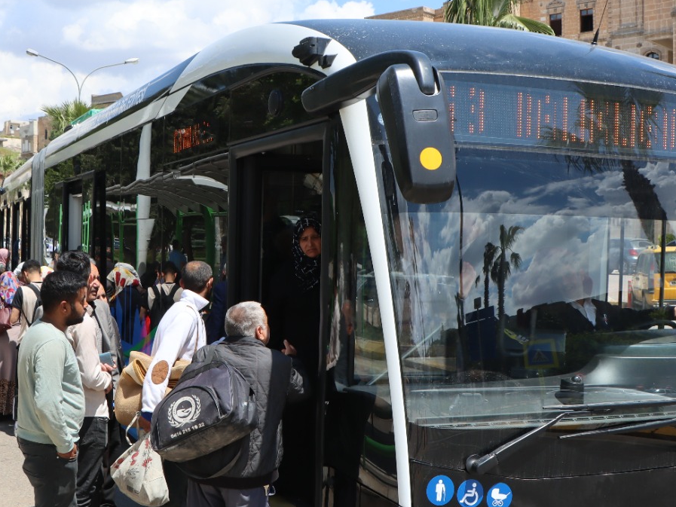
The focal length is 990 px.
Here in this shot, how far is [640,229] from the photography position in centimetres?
486

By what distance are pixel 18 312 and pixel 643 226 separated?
249 inches

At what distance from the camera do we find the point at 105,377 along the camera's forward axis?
5400 millimetres

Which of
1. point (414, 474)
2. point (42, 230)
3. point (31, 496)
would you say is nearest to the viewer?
point (414, 474)

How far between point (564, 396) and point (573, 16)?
54518mm

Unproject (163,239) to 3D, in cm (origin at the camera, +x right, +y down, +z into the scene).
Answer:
(-129, -11, 726)

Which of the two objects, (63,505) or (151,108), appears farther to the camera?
(151,108)

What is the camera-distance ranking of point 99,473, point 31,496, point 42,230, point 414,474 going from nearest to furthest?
point 414,474
point 99,473
point 31,496
point 42,230

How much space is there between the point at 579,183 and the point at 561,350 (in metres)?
0.80

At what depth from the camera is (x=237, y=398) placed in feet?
14.1

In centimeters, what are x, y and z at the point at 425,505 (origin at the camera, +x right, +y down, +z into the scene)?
(37, 108, 426)

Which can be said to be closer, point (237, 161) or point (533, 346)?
point (533, 346)

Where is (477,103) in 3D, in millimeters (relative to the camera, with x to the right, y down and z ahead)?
(641, -694, 4651)

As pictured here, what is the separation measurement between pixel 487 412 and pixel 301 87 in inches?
75.6

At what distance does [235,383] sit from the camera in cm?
432

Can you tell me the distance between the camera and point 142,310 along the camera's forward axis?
303 inches

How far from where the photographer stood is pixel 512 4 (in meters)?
22.3

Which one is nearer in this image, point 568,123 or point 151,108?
point 568,123

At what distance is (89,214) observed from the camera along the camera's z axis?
34.2ft

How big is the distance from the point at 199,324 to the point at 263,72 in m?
1.47

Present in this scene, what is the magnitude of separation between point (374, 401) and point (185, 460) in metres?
0.89

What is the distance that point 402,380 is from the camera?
4282mm

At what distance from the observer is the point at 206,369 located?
4.41m
